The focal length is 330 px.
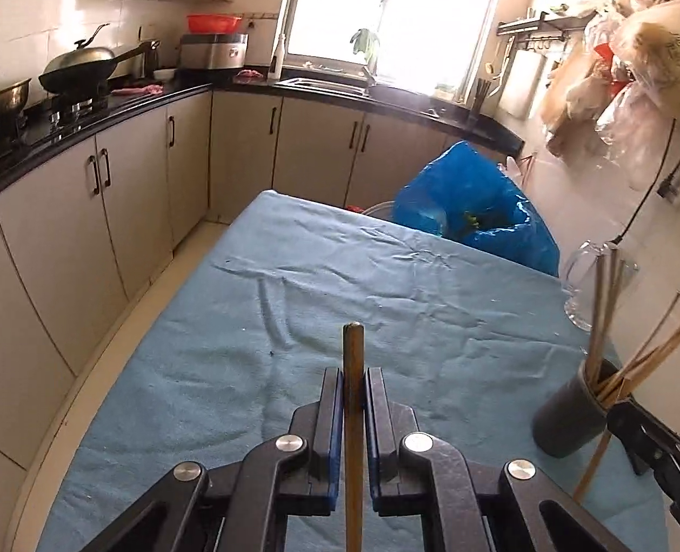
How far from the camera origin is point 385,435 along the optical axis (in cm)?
8.1

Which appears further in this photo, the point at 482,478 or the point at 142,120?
the point at 142,120

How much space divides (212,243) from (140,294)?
0.506 m

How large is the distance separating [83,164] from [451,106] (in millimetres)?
1809

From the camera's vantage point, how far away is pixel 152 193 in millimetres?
1142

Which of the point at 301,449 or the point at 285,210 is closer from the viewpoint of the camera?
the point at 301,449

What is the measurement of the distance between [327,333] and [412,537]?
23.1 centimetres

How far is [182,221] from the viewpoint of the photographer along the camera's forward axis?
1.475m

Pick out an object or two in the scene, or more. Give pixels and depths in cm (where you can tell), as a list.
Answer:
- blue plastic bag [471,201]: 81.9 cm
- wok [81,68]
- counter [303,309]: 38.9 cm
- bright window [395,1]

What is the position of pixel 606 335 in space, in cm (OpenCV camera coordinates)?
(24.1, 5.1, 22.7)

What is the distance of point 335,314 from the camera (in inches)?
15.47

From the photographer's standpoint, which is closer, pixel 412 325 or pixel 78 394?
pixel 412 325

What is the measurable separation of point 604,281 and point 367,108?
1301mm

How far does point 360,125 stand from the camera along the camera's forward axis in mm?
1346

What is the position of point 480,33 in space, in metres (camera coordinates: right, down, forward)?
(0.784, -1.415, 1.412)

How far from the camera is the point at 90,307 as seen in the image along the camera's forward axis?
0.898 meters

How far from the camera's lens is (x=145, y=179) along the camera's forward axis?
1058 millimetres

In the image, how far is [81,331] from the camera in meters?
0.859
